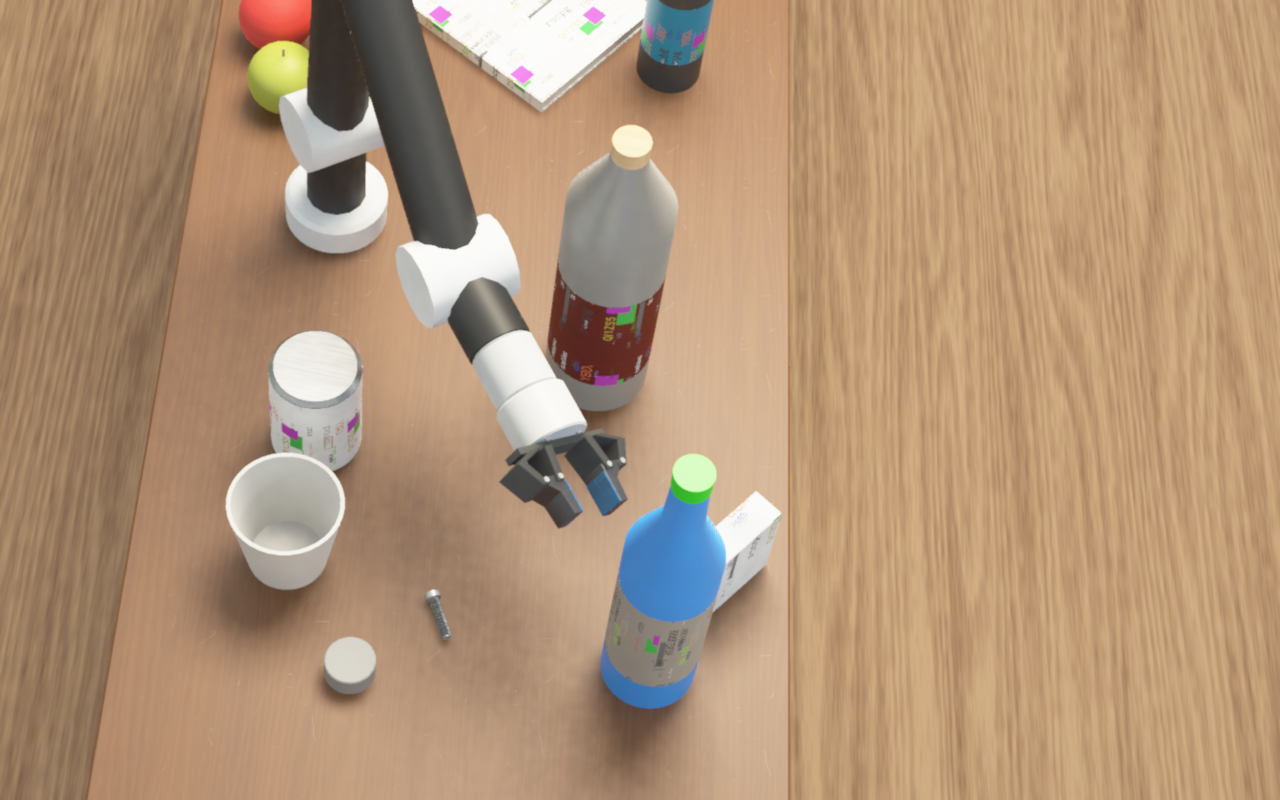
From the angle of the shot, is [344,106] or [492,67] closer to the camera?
[344,106]

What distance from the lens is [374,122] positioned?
6.453 feet

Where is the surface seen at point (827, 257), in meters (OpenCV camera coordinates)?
(0.251, -0.191, 3.185)

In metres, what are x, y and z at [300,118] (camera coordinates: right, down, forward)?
(-0.277, -0.230, 1.943)

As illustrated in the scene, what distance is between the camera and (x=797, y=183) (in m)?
3.247

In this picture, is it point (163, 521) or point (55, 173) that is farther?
point (55, 173)

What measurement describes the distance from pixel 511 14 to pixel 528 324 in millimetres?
339

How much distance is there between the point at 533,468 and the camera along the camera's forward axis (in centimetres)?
173.5

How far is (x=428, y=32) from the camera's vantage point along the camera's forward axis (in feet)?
7.284

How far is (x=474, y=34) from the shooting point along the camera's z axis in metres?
2.204

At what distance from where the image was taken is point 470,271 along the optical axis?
1.793 m

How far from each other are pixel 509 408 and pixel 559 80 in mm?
514

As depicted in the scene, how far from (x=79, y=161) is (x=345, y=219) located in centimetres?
120.1

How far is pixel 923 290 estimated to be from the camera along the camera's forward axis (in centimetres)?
317.2

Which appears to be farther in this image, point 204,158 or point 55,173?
point 55,173

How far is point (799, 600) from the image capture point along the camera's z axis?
290.1 centimetres

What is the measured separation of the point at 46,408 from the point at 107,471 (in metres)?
0.120
